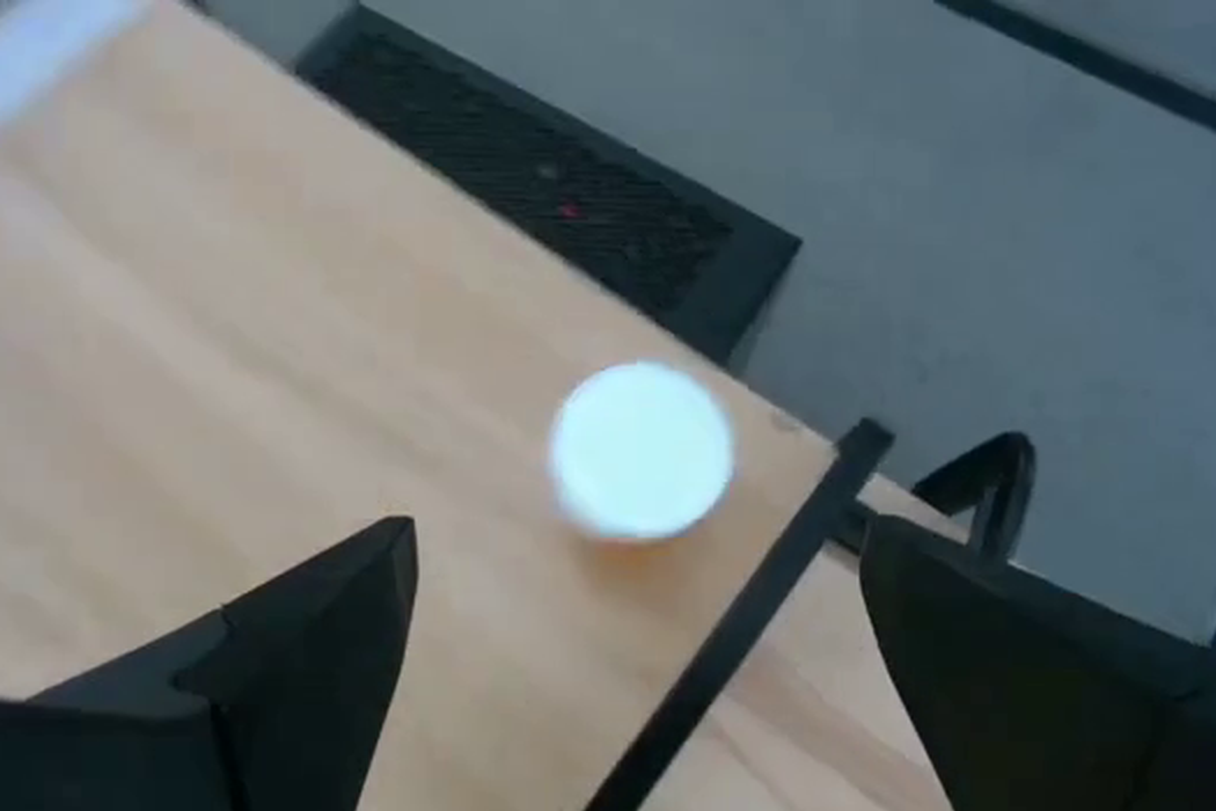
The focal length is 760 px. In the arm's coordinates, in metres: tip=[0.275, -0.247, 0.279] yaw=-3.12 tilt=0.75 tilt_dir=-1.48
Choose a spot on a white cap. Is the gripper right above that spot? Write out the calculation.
White cap: pixel (642, 432)
Where the gripper would land: (634, 647)
Error right in the image ≈ 0.003 m
Error up in the image ≈ 0.045 m
Image right, in the arm's axes = (cos(yaw), sin(yaw)) = (cos(-3.12), sin(-3.12)) = (-1.000, -0.022)
Image up, in the arm's axes = (-sin(yaw), cos(yaw)) = (0.022, -1.000)
Move = error right * image right + error up * image up = 0.003 * (-1.000, -0.022) + 0.045 * (0.022, -1.000) = (-0.002, -0.045) m
Goal = tip + move = (0.275, -0.247) + (-0.002, -0.045) = (0.273, -0.292) m
Length of the move = sqrt((-0.002)^2 + (-0.045)^2) = 0.045 m
Lined up (within 0.02 m)? 0.045 >= 0.02, so no
